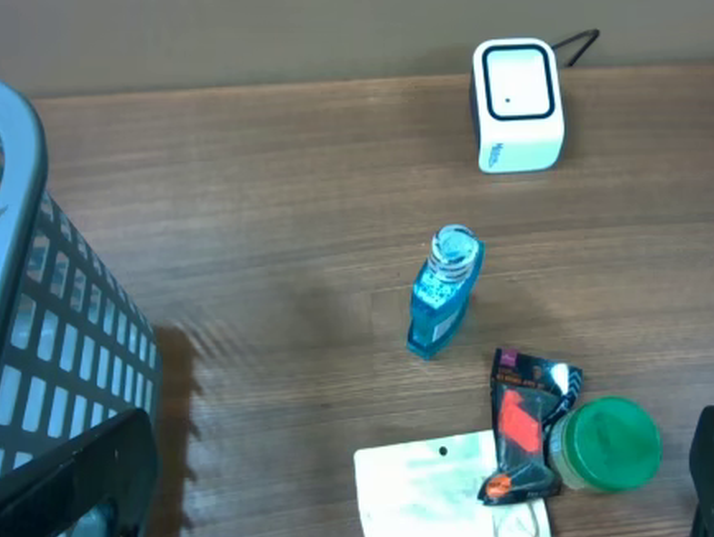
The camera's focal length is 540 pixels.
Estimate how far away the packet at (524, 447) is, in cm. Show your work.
True size ≈ 12.3 cm
Edges: (516, 501), (539, 358)
Size in the image = sqrt((539 - 516)^2 + (501 - 358)^2) = 145 px
Depth = focal length * true size / size in the image = 540 * 12.3 / 145 = 45.8 cm
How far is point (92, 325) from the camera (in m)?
0.337
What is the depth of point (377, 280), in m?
0.536
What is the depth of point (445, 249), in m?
0.361
